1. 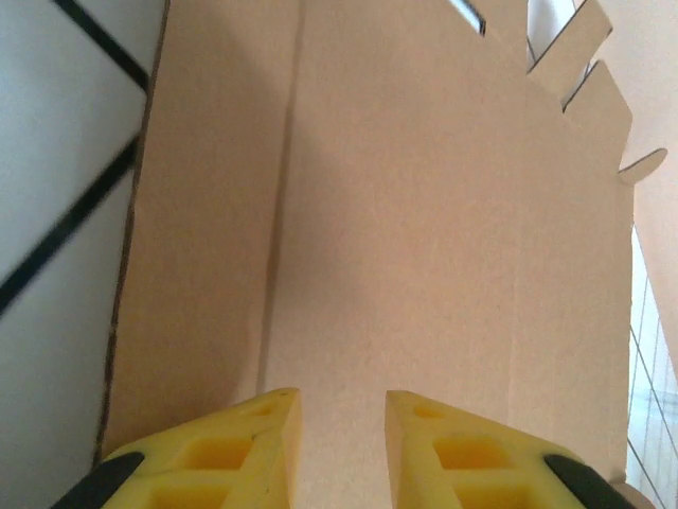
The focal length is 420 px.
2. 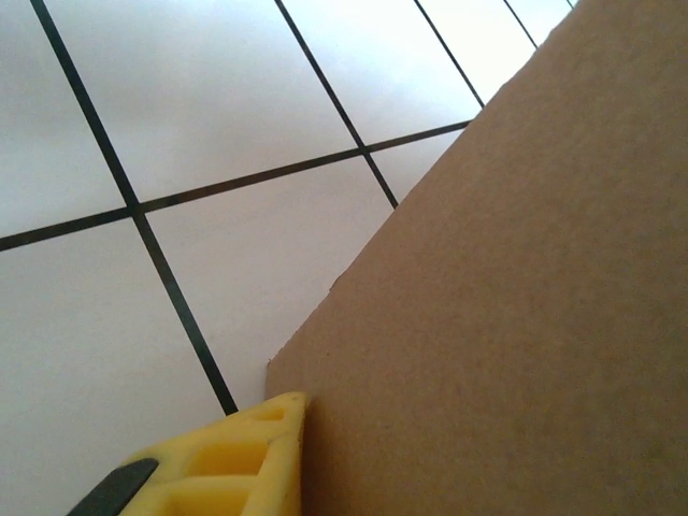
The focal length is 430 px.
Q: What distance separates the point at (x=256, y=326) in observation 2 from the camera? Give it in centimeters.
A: 14.0 cm.
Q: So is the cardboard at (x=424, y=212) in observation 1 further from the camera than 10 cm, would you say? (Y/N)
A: Y.
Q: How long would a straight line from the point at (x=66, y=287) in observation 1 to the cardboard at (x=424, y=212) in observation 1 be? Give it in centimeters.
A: 12.5 cm.
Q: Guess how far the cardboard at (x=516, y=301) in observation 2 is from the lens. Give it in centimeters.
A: 5.0 cm.
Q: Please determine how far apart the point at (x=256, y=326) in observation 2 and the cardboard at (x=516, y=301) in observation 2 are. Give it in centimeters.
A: 10.3 cm.
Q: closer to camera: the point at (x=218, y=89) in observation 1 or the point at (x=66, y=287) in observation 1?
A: The point at (x=66, y=287) in observation 1.
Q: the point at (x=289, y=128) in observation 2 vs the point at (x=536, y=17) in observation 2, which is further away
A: The point at (x=536, y=17) in observation 2.
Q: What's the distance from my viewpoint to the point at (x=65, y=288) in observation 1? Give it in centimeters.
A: 8.1 cm.
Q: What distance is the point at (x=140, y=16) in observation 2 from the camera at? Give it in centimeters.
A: 16.4 cm.
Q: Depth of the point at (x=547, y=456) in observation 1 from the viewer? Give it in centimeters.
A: 6.3 cm.
